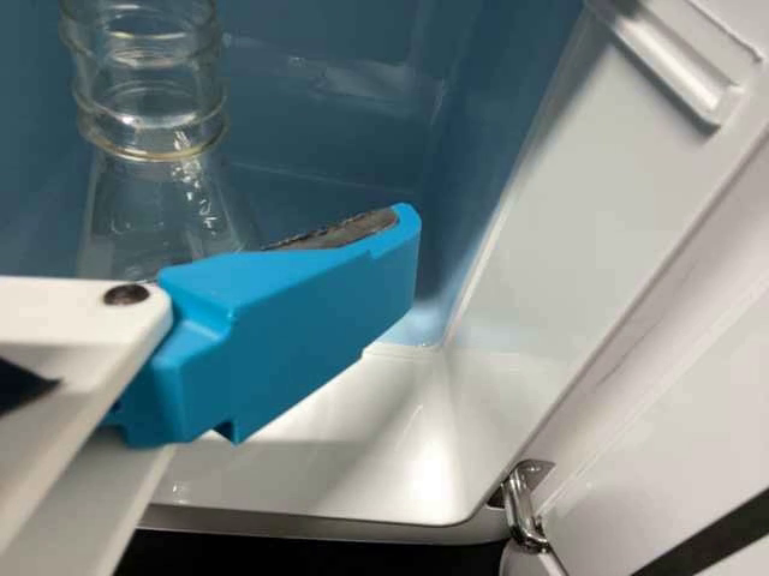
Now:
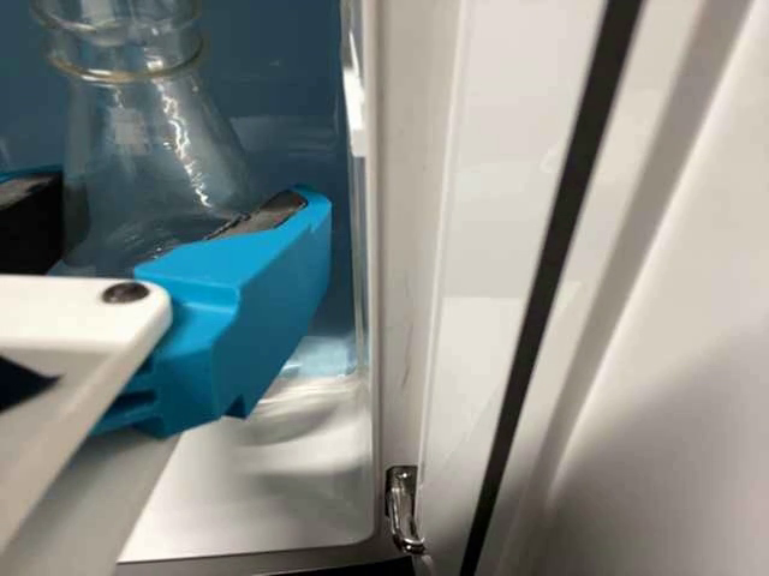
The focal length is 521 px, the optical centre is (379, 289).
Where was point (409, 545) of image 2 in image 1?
[530, 540]
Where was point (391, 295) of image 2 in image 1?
[657, 288]
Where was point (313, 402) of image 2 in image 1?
[390, 371]
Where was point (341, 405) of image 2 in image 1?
[420, 378]
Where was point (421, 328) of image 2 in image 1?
[671, 328]
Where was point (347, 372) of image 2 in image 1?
[425, 346]
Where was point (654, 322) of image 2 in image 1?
out of view
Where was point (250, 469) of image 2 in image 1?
[329, 430]
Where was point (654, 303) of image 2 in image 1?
out of view
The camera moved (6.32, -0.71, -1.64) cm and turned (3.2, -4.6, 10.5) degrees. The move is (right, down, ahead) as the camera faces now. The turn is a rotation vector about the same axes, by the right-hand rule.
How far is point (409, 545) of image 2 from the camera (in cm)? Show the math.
Match in image 1: (530, 540)
Lens distortion: small
Without the rotation = (530, 540) rotated by (-3.2, 4.6, -10.5) degrees = (631, 547)
Disparity in x = 631 − 409 = 222 px
Pixels from centre = 631 − 379 = 252 px
Depth = (focal length × move right − pixels from centre × move ahead) ÷ disparity = (521 × 6.32 − 252 × (-1.64)) ÷ 222 = (3292.72 − (-413.28)) ÷ 222 = 3706 ÷ 222 = 16.7 cm
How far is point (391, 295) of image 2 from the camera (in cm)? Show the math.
Match in image 1: (657, 288)
Lens distortion: small
Without the rotation = (657, 288) rotated by (-3.2, 4.6, -10.5) degrees = (710, 261)
Disparity in x = 710 − 391 = 319 px
Pixels from centre = 710 − 379 = 331 px
Depth = (focal length × move right − pixels from centre × move ahead) ÷ disparity = (521 × 6.32 − 331 × (-1.64)) ÷ 319 = (3292.72 − (-542.84)) ÷ 319 = 3835.56 ÷ 319 = 12.0 cm
